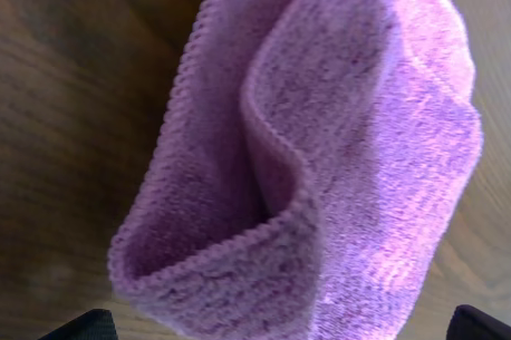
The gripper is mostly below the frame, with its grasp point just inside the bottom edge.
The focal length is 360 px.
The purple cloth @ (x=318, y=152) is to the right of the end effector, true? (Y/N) Y
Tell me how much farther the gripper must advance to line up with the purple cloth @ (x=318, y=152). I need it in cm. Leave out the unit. 4.5
